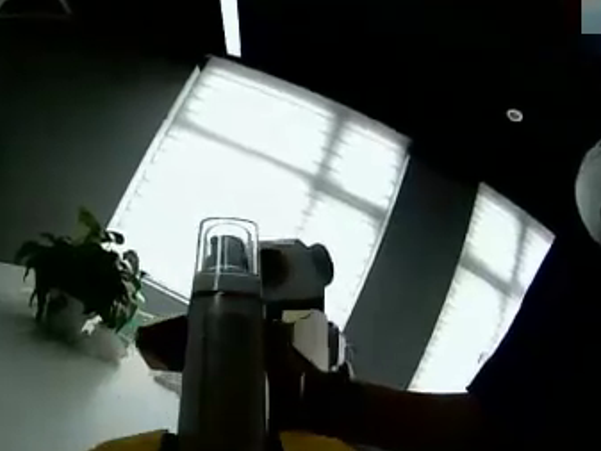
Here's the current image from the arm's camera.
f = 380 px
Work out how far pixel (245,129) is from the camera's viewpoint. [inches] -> That's 106.8 in.
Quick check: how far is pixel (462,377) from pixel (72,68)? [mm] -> Close to 3984 mm.
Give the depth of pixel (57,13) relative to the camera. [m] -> About 2.583 m.
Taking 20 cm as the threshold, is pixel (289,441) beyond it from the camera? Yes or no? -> no
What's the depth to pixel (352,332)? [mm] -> The depth is 2465 mm.
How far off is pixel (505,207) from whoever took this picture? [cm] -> It's roughly 284.1 cm from the lens.
